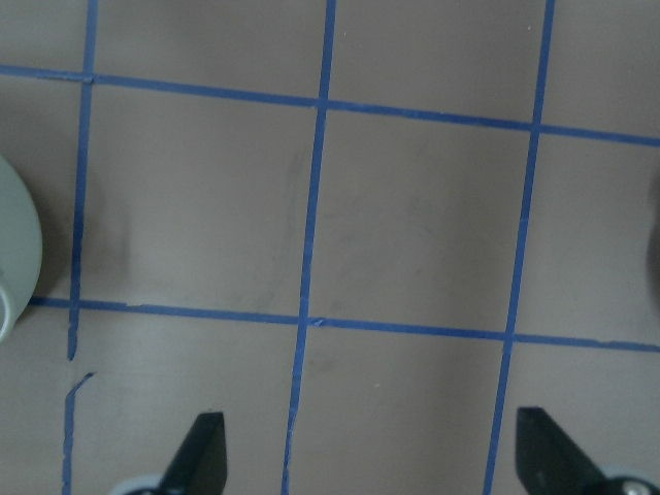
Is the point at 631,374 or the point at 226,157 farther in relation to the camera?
the point at 631,374

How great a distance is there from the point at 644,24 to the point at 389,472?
1.884 ft

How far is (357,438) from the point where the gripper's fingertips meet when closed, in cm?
41.8

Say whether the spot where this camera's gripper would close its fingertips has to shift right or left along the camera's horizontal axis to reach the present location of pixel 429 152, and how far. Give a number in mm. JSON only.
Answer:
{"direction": "right", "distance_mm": 94}

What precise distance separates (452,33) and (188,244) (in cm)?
35.8

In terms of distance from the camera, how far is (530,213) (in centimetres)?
53.2

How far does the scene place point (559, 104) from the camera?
0.52 m

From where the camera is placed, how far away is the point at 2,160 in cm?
44.9

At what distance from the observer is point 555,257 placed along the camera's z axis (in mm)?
539

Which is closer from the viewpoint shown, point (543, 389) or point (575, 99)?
point (575, 99)

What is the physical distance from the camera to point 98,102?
490mm

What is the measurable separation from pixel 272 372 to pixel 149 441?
0.16 meters

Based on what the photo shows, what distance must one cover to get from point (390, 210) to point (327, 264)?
9.0 centimetres

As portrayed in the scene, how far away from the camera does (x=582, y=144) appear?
527 mm

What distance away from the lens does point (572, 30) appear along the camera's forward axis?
51.3 cm

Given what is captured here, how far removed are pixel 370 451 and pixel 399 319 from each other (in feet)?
0.52

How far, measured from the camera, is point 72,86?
486 mm

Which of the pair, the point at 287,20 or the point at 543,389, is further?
the point at 543,389

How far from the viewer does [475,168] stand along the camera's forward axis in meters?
0.52

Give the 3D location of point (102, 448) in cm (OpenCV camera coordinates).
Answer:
(-25.4, 22.1, 53.0)

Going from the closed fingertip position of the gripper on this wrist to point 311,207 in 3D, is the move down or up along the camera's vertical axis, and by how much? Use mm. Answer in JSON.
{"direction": "up", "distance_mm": 102}

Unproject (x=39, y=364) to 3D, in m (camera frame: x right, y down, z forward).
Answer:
(-0.315, 0.124, 0.515)

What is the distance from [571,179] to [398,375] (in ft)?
0.96

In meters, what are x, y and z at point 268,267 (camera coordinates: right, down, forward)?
(-0.068, 0.020, 0.520)

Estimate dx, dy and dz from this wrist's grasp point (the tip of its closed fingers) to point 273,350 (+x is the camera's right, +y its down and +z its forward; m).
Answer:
(-0.076, 0.054, 0.370)
